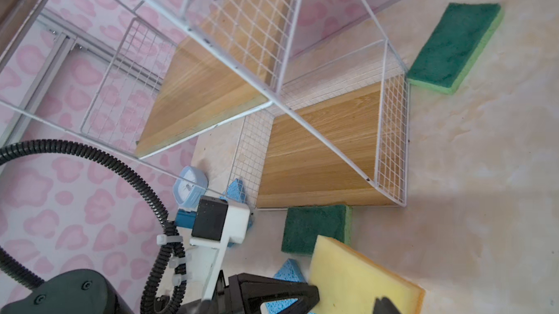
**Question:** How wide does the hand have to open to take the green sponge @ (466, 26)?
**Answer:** roughly 2.8 in

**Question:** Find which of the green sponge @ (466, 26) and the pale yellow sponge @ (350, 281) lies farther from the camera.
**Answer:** the green sponge

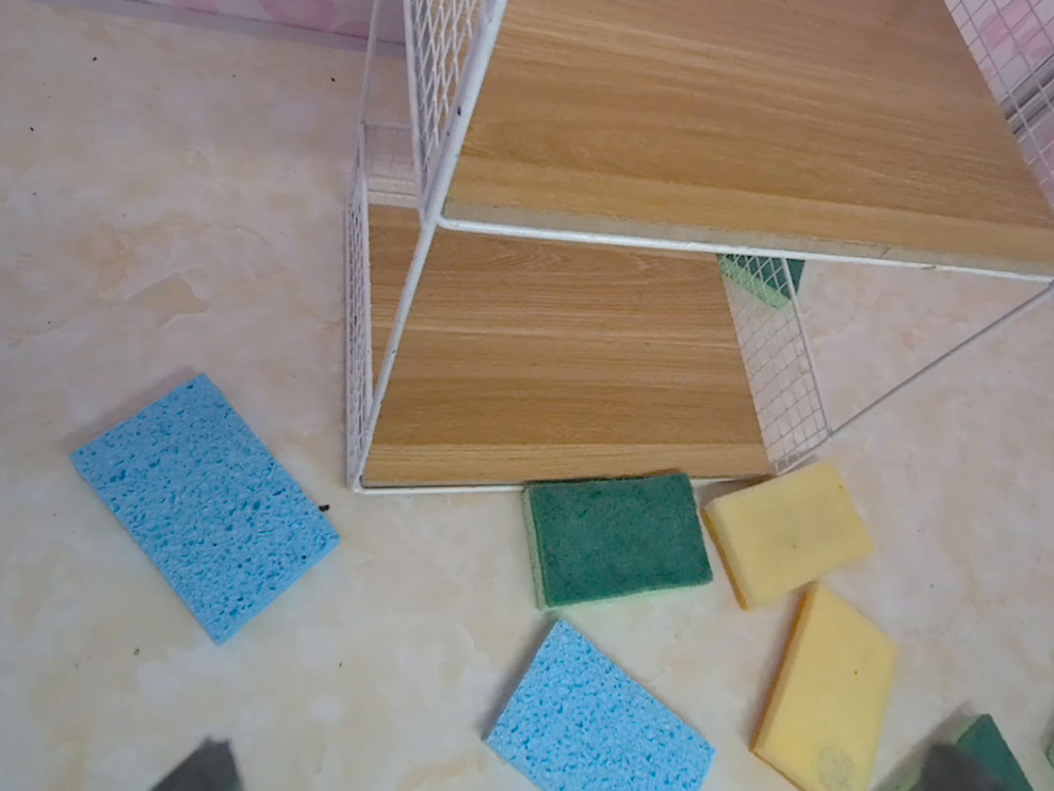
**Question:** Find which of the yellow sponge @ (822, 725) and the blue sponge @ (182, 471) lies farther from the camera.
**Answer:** the yellow sponge

